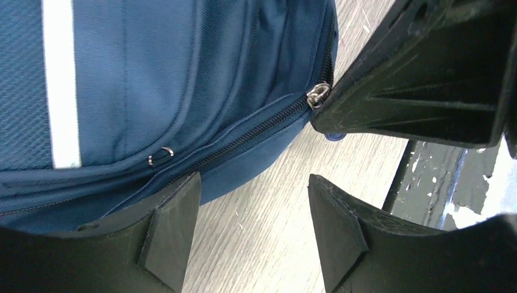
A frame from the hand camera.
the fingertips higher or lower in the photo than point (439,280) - higher
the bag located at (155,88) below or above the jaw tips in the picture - above
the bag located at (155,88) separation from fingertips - 2.8 inches
